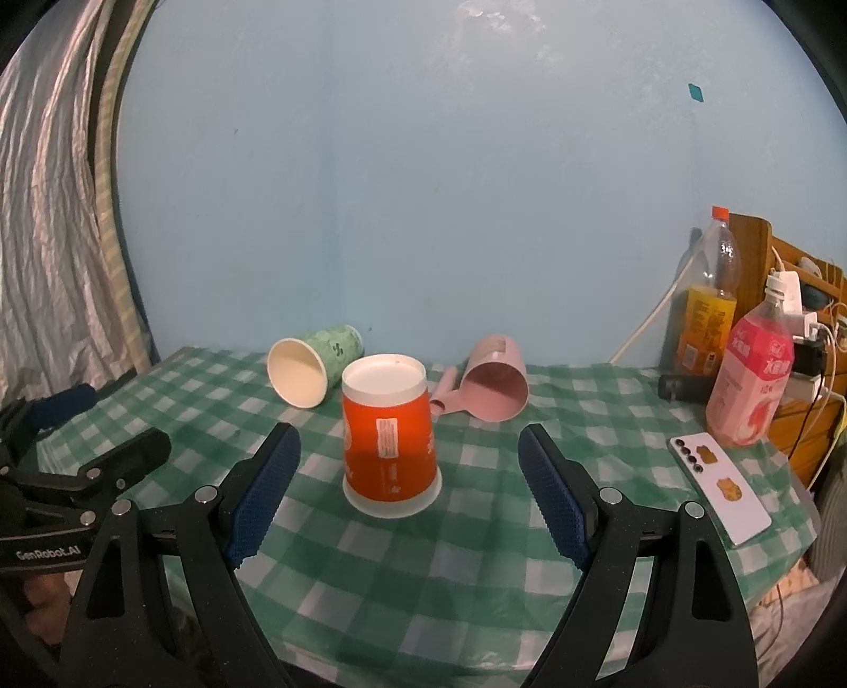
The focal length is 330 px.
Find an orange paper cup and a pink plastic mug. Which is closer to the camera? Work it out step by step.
Orange paper cup: pixel (389, 440), depth ≈ 20.8 cm
Pink plastic mug: pixel (495, 385), depth ≈ 38.3 cm
Compare the depths: 20.8 < 38.3
Closer to the camera: orange paper cup
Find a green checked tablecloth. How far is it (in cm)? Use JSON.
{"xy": [477, 556], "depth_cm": 19.2}
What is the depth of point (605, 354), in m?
0.44
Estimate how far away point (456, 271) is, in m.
0.43
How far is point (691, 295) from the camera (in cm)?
34.4
